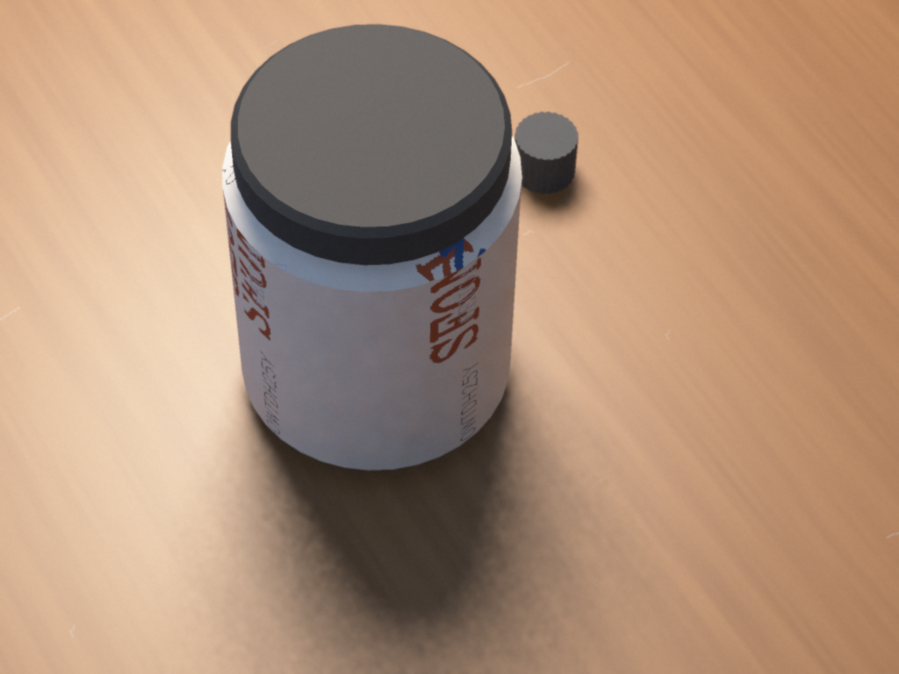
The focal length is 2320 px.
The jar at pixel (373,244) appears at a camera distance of 57.7 centimetres.
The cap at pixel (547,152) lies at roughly 71.2 centimetres from the camera.
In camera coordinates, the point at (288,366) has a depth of 62.7 centimetres.
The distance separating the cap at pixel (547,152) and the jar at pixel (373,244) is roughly 14.7 centimetres.
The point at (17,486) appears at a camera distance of 65.8 centimetres.
